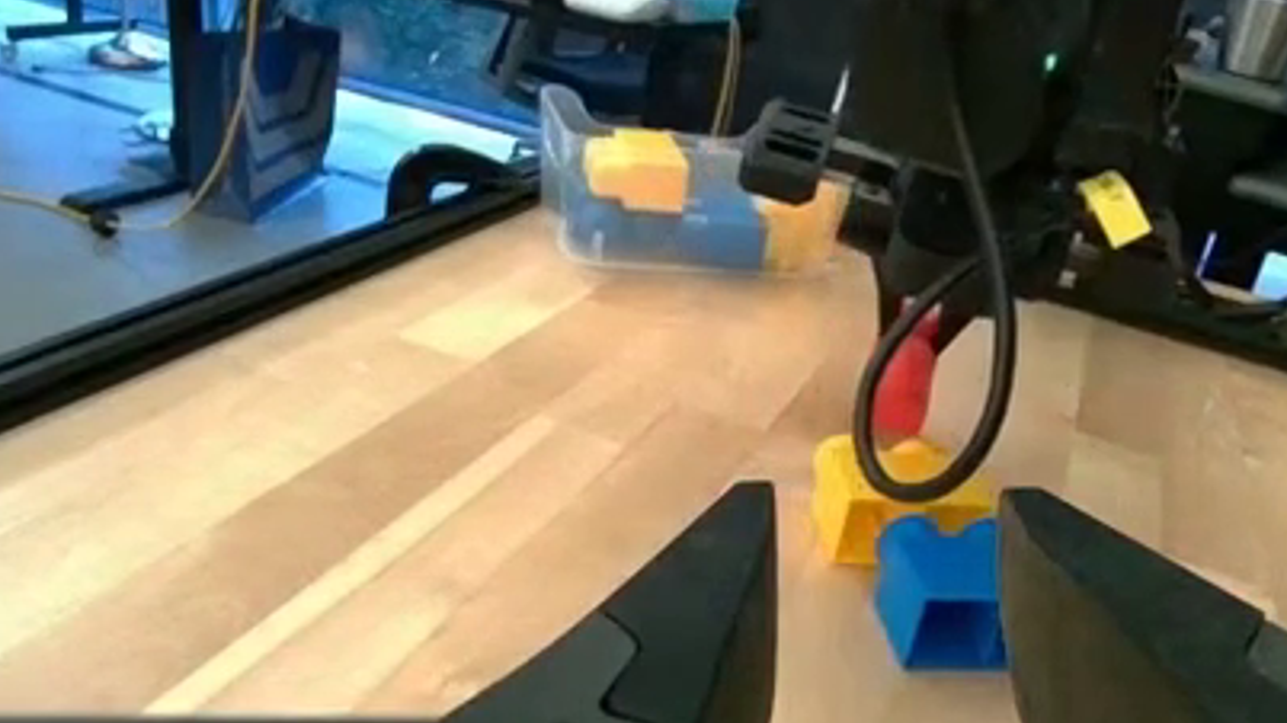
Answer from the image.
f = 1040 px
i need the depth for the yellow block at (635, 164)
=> 61.6cm
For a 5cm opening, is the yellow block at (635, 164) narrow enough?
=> No
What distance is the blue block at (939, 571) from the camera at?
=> 36.5cm
